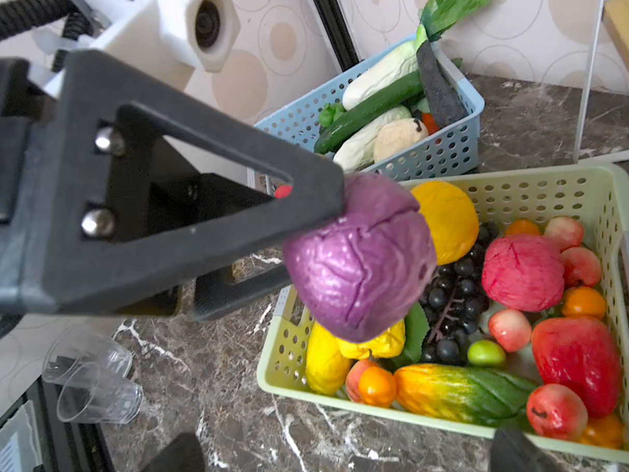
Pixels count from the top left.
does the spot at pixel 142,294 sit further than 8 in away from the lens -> no
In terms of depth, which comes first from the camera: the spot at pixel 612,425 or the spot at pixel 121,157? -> spot at pixel 121,157
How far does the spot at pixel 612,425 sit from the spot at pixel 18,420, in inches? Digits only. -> 29.4
